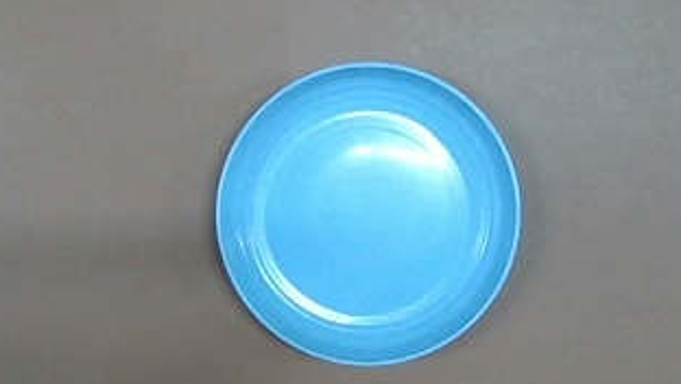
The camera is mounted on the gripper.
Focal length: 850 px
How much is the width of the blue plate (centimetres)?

19.7 cm

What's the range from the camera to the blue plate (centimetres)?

56.6 cm

